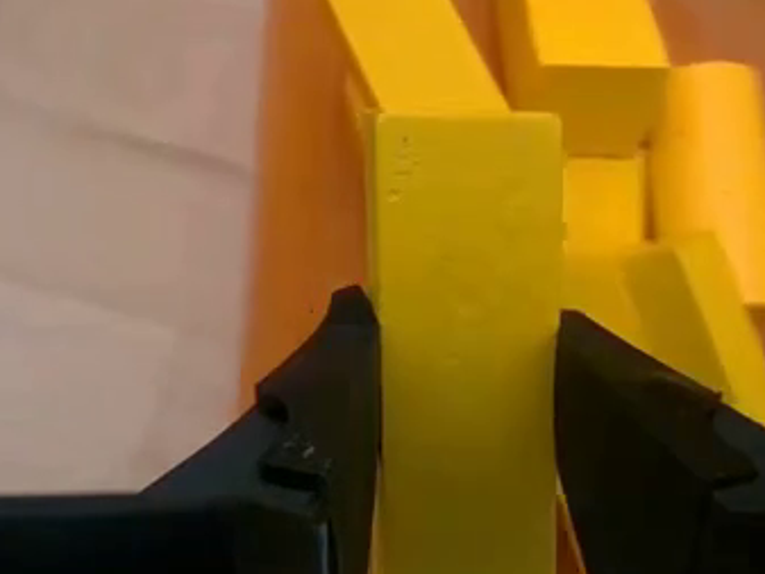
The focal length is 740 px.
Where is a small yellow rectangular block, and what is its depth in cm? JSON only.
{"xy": [423, 73], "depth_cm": 15.5}
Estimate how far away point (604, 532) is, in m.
0.080
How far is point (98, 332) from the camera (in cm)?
18.4
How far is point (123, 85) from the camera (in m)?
0.206
